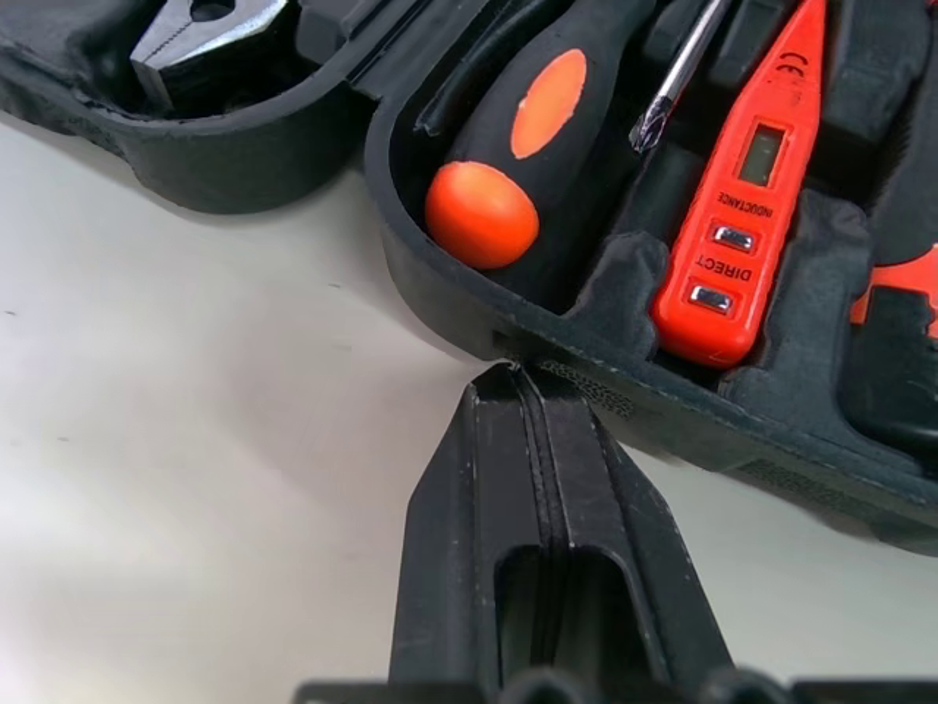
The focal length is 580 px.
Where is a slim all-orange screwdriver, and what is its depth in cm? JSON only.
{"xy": [732, 220], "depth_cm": 10.3}
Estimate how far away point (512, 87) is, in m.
0.104
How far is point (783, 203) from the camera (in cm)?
10.6
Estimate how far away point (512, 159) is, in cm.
9.9
